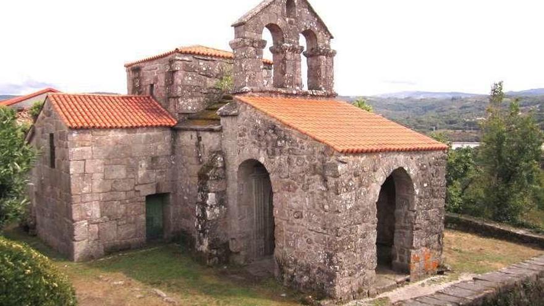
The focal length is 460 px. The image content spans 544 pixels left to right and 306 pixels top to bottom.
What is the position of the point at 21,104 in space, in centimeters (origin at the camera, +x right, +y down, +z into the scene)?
(-1302, -251, 2383)

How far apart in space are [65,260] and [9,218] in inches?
78.0

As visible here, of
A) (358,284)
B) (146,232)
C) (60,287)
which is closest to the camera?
(60,287)

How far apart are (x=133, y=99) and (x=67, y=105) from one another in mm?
2083

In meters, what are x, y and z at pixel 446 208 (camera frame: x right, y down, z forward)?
(7.07, 2.24, 18.64)

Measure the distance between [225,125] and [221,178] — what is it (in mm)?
1310

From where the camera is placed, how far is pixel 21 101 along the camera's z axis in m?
23.8

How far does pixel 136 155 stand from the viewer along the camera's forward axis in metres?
12.4

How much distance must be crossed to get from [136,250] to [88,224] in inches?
59.9

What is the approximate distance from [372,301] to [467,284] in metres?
2.19

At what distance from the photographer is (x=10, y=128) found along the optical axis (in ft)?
34.1

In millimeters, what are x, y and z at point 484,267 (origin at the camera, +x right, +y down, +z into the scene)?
(5306, 2858, 11461)

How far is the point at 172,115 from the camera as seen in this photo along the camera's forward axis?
13266 millimetres

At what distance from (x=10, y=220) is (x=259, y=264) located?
228 inches

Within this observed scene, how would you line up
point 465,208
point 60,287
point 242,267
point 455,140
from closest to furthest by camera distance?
point 60,287 → point 242,267 → point 465,208 → point 455,140

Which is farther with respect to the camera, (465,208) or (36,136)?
(465,208)

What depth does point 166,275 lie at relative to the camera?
414 inches

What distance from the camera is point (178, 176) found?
13086 millimetres

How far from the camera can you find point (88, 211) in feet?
38.1

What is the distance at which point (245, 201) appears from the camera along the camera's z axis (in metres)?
11.2

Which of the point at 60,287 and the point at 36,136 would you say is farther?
the point at 36,136

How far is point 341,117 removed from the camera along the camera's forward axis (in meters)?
10.9

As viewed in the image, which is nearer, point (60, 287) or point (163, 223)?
point (60, 287)
